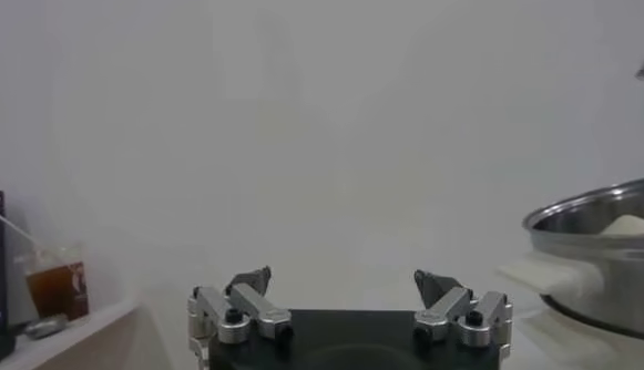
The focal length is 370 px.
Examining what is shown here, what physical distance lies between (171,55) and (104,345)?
0.567m

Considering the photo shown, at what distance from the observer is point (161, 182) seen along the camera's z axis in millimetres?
688

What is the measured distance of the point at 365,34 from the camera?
66.9 cm

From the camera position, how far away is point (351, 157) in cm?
67.2

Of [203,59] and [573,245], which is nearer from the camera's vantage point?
[573,245]

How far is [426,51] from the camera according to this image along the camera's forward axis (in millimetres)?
668

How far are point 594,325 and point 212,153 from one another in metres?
0.604

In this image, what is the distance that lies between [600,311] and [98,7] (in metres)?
0.867

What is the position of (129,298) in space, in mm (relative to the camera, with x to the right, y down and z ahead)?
(-369, 217, 698)

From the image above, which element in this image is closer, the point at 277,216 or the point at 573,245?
the point at 573,245

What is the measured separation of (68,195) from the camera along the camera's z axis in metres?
0.697

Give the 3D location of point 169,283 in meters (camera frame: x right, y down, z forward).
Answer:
(-0.290, 0.186, 0.694)

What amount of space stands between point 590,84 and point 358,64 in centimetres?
43.5

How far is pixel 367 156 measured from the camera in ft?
2.203

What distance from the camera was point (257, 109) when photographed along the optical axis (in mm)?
677

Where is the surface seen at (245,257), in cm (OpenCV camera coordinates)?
(-14.3, 13.6, 68.5)

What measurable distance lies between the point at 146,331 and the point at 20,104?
493mm

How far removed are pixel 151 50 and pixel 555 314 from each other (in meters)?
0.737

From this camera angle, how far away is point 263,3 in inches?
26.51

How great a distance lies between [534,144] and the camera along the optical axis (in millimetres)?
667
